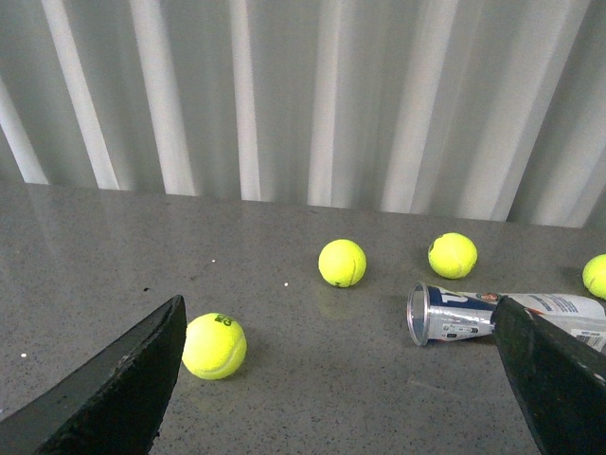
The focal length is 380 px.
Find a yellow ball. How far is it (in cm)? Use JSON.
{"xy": [215, 340], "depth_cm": 36.7}
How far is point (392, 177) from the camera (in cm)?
71.1
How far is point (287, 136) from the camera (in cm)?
70.3
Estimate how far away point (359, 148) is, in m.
0.696
